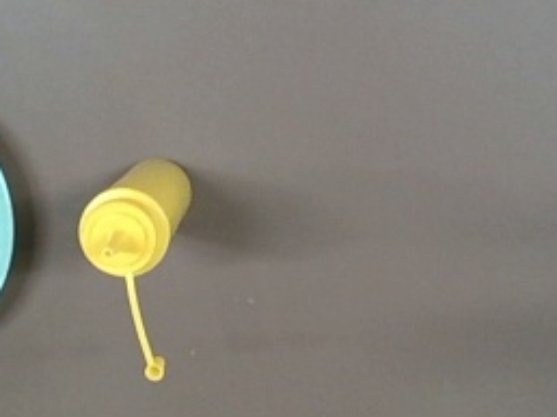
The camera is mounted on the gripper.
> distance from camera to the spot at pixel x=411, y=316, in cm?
58.6cm
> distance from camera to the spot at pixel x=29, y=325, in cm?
58.9cm
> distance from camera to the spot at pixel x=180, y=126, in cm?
56.0cm
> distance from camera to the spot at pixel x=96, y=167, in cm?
56.6cm
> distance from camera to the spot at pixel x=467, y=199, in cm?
57.0cm
